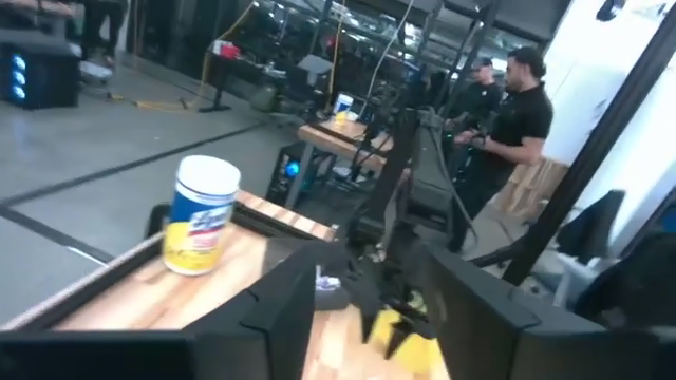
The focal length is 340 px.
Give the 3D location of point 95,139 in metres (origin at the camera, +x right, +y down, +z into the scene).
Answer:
(-2.067, -0.452, 2.862)

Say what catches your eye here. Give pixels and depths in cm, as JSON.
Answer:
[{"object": "white lid", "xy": [209, 175], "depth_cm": 60.6}]

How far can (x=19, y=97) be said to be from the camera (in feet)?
9.358

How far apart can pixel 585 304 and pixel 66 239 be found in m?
2.702

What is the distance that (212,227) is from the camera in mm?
627

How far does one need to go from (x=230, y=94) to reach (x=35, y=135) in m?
2.684

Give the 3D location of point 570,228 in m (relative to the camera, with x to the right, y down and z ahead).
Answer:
(2.002, 0.306, 2.942)

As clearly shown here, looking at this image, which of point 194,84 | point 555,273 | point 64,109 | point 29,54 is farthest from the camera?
point 194,84

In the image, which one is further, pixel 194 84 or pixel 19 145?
pixel 194 84

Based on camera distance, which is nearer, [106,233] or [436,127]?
[436,127]

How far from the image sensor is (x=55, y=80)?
3.028 m

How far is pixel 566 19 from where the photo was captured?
3.924 metres

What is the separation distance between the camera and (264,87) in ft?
15.244

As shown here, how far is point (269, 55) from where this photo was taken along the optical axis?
177.97 inches

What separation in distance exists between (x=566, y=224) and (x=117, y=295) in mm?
3456

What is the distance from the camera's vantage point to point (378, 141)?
7.428ft

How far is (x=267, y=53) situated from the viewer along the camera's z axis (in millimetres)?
4518

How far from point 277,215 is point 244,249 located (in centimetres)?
19.0
